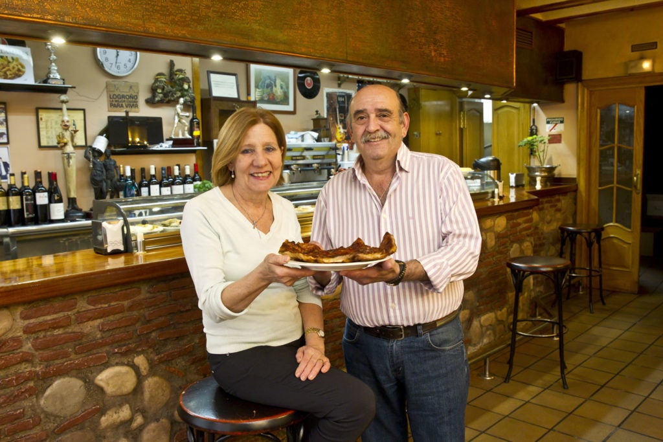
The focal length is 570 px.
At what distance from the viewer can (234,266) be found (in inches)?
78.7

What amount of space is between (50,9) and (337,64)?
1.63 m

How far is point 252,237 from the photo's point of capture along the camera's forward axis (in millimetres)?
2057

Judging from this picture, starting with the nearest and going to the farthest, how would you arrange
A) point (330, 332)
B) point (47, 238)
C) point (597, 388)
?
point (330, 332), point (597, 388), point (47, 238)

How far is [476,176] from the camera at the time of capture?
5320mm

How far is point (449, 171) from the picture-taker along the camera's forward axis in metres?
2.17

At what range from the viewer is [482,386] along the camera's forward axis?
166 inches

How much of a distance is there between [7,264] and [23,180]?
9.49 feet

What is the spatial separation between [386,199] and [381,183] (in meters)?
0.09

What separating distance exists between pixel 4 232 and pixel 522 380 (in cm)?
430

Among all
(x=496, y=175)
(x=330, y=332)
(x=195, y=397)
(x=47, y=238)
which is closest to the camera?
(x=195, y=397)

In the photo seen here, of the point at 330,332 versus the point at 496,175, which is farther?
the point at 496,175

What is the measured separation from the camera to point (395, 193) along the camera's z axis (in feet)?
7.18

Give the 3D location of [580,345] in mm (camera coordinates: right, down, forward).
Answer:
(2220, 1108, 5086)

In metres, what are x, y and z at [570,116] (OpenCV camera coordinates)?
(3.02, -1.33, 7.22)

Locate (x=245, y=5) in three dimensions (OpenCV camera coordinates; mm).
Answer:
(-422, -1053, 2787)

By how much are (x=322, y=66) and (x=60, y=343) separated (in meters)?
2.07

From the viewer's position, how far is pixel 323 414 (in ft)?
6.15

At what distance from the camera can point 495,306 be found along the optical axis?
494 centimetres

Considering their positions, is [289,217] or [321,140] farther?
[321,140]

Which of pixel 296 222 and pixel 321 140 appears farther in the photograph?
pixel 321 140

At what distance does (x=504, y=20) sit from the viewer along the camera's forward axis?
4.61 metres

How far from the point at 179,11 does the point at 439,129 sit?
7070 mm
